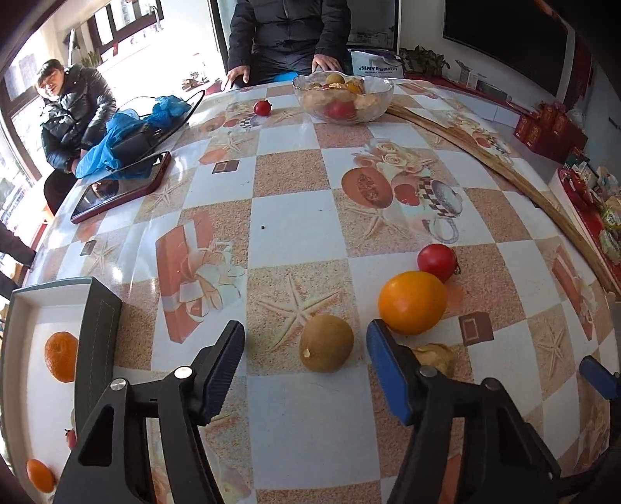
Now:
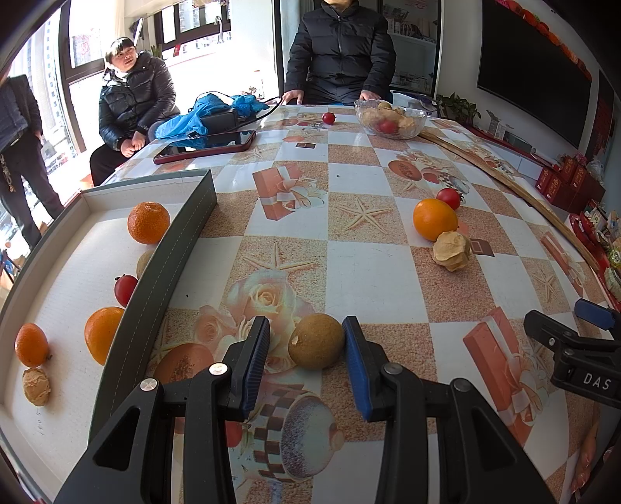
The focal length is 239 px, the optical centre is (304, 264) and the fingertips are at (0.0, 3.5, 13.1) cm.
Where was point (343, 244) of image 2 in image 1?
[267, 384]
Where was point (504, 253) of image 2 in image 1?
[508, 324]
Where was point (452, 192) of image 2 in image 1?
[441, 250]
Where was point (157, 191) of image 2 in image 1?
[65, 294]
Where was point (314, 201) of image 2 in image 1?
[227, 294]
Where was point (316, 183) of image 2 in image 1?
[232, 252]
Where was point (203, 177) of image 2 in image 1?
[91, 284]
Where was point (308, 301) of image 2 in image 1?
[233, 467]
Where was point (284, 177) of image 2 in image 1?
[190, 247]
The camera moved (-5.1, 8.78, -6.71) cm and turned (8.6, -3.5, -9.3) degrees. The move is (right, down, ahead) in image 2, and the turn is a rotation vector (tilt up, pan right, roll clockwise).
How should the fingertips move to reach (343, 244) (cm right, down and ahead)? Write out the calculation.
In image 1: (267, 384)
Lens distortion: large, but it mostly cancels out here
Corrected for the turn = (267, 384) rotated by (-8.6, 3.5, 9.3) degrees = (256, 424)
Disparity in y = 424 - 244 = 180 px
Pixels from centre = 424 - 264 = 160 px
Depth = (focal length · move down - pixels from centre · move ahead) / disparity = (239 · 8.78 - 160 · (-6.71)) / 180 = (2098.42 - (-1073.6)) / 180 = 3172.02 / 180 = 17.6 cm
Right of the camera = (x - centre x) · depth / focal length = (343 - 304) · 17.6 / 239 = 2.9 cm
Down from the camera = (y - centre y) · depth / focal length = (244 - 264) · 17.6 / 239 = -1.5 cm
Offset = (right, down, depth) - fingertips = (2.9, -1.5, 17.6) - (0.0, 3.5, 13.1) = (2.9, -5.0, 4.5) cm
Between the fingers? no
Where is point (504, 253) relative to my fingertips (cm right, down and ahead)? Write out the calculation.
In image 1: (508, 324)
Lens distortion: too large to triangulate
Estimated depth ≈ 16.2 cm
Right of the camera ≈ 18.4 cm
Down from the camera ≈ -1.0 cm
Offset = (right, down, depth) - fingertips = (18.4, -1.0, 16.2) - (0.0, 3.5, 13.1) = (18.4, -4.5, 3.1) cm
Between the fingers? no
